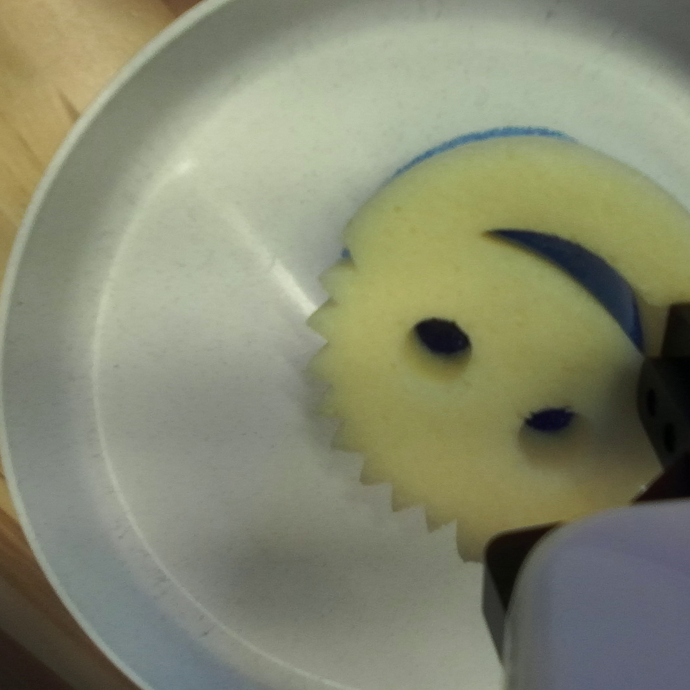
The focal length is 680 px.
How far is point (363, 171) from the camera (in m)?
0.184
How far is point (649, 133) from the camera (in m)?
0.183
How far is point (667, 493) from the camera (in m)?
0.107
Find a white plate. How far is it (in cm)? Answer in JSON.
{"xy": [165, 450], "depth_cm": 20.8}
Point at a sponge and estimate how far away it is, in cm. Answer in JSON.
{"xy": [511, 371], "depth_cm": 16.3}
